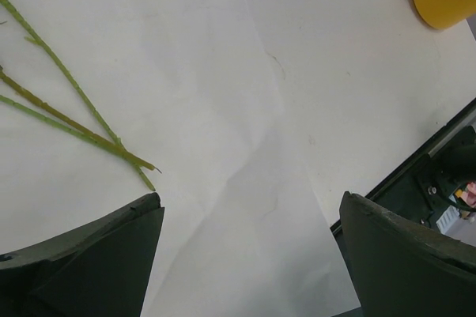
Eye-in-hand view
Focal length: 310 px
- sensor-to-white paper at (160, 45) distance (inches): 13.8
- the white paper at (160, 45) lateral side relative to the gripper: left
